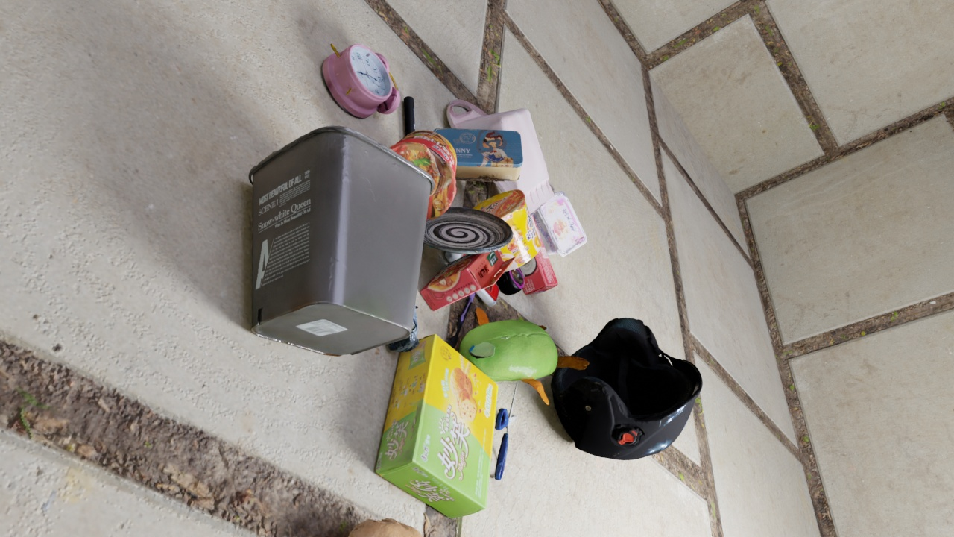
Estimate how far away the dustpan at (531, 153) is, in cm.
145.0
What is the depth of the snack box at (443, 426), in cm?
97.4
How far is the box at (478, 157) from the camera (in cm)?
128.4
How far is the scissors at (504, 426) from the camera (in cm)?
110.2
